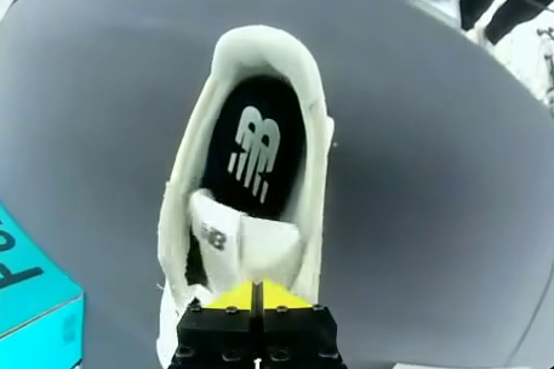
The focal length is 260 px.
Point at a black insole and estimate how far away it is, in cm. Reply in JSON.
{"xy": [257, 140], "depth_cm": 16.5}
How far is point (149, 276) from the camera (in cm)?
21.4
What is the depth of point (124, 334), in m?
0.218
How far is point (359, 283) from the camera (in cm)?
19.7
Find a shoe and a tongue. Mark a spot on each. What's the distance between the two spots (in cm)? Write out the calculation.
Shoe: pixel (223, 234), depth ≈ 11.3 cm
Tongue: pixel (244, 247), depth ≈ 11.5 cm
Gap across the image ≈ 1.1 cm
Depth gap = 11.5 − 11.3 = 0.2 cm
Distance = √(gap across the image² + depth gap²) = √(1.1² + 0.2²) = 1.1 cm
